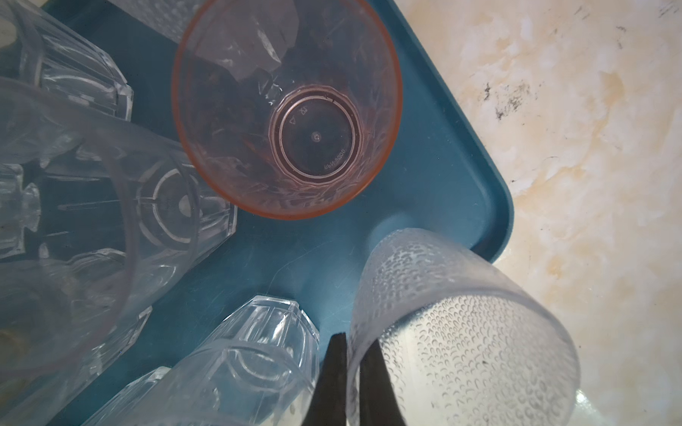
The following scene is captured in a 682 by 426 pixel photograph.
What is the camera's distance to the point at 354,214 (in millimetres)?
165

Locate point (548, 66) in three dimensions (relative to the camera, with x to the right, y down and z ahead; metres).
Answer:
(0.132, -0.087, 0.154)

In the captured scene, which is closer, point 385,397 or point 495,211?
point 385,397

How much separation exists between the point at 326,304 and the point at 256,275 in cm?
5.0

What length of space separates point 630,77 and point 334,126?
0.629ft

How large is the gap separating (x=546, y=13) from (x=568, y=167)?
9.1cm

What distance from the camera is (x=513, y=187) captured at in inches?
6.45

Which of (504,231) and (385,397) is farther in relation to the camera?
(504,231)

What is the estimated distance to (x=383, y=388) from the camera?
6.9cm

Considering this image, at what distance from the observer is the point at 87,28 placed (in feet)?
0.50

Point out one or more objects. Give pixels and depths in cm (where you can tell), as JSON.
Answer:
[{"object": "teal tray", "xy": [434, 185], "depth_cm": 16.2}, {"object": "frosted tumbler", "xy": [454, 341]}, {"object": "faceted glasses", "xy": [186, 224]}, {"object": "pinkish glass", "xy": [233, 144]}]

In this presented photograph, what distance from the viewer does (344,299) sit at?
172 mm

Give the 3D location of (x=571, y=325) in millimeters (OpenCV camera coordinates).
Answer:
(160, 73, 174)

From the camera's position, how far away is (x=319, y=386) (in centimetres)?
7.1

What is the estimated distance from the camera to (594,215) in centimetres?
16.5

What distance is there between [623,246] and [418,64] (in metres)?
0.18

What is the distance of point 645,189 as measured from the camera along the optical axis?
0.16m
